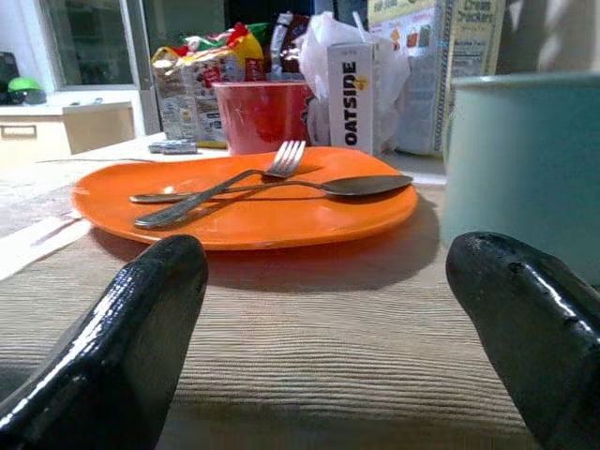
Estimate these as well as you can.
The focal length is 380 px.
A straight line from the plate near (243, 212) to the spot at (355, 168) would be 11.5 centimetres long.
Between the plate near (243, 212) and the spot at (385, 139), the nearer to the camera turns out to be the plate near (243, 212).
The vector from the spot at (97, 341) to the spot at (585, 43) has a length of 42.0 centimetres.
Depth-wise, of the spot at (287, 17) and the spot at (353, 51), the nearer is the spot at (353, 51).
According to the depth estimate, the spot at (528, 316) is 7.0 centimetres from the camera.
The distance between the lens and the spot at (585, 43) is 32.5 centimetres.
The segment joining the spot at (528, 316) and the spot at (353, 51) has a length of 32.5 centimetres.
